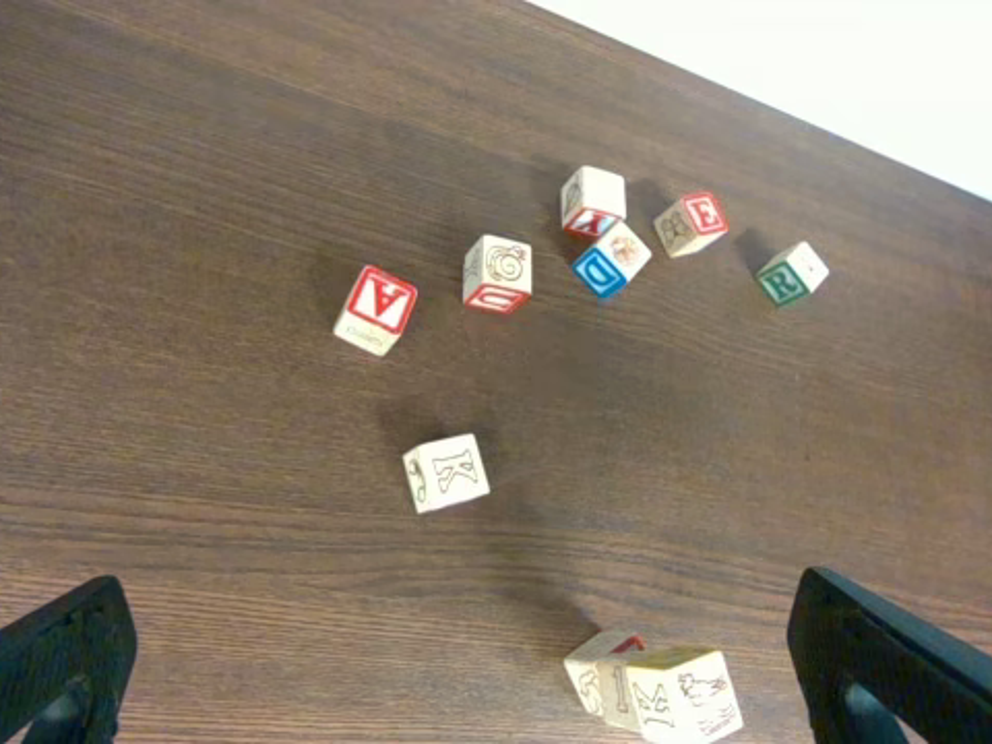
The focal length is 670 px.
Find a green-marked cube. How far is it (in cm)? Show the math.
Location: (792, 275)
Edges: (767, 294), (817, 255)
Size in the image = √((817 − 767)² + (294 − 255)²) = 63 px
Physical size ≈ 4.3 cm
Depth = focal length × physical size ÷ size in the image = 670 × 4.3 ÷ 63 = 45.7 cm
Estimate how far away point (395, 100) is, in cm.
41.9
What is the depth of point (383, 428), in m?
0.35
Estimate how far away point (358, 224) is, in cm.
38.0
